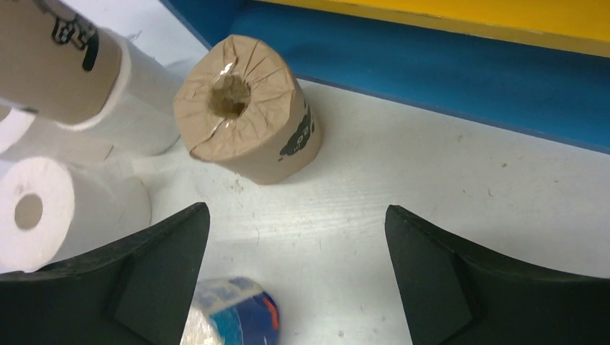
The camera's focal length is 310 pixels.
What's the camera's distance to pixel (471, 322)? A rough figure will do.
7 cm.

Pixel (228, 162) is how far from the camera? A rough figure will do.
Estimated at 25 cm.

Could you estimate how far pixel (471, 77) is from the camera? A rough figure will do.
Its depth is about 30 cm.

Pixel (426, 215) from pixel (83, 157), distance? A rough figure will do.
Straight line: 40 cm.

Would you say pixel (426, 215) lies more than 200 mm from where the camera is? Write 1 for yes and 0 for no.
1

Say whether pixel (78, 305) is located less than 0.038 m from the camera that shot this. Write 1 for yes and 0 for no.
0

